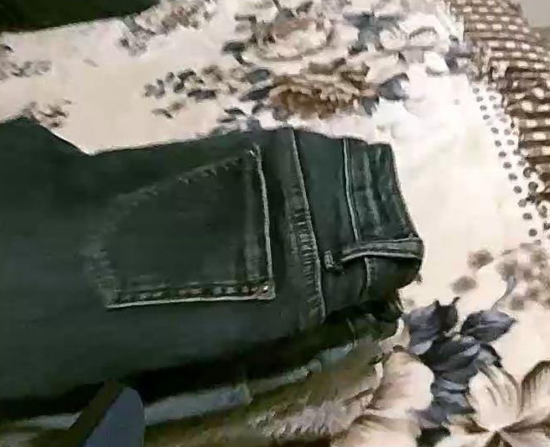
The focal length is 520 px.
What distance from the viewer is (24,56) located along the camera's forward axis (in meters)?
0.853

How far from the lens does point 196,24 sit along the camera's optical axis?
82.5 centimetres

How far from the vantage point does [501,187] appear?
1.589 feet

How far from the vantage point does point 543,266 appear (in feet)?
1.369

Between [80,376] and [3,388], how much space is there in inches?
2.18

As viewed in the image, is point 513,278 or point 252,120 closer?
point 513,278

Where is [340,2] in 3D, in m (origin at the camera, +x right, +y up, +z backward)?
(0.101, 0.371, -0.815)

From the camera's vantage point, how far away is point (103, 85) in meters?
0.738

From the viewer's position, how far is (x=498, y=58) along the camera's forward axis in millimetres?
647

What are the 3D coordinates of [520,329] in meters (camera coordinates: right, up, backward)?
(0.197, -0.086, -0.384)

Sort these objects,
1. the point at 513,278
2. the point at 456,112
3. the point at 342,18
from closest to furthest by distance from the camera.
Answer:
the point at 513,278 < the point at 456,112 < the point at 342,18

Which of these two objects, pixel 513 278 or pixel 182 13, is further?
pixel 182 13

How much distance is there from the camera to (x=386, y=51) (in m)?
0.692

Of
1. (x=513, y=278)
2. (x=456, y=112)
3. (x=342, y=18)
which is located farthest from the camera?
(x=342, y=18)

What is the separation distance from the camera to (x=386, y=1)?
2.636 ft

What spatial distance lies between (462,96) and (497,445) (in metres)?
0.422

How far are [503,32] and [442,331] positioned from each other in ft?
1.735

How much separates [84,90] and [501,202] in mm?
605

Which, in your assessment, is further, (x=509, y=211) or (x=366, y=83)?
(x=366, y=83)

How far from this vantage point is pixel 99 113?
2.274 ft

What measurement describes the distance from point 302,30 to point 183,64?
0.188 metres

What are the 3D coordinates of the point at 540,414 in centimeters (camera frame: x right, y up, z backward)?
(19.5, -14.5, -33.6)

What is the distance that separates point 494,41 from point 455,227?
38.5 cm
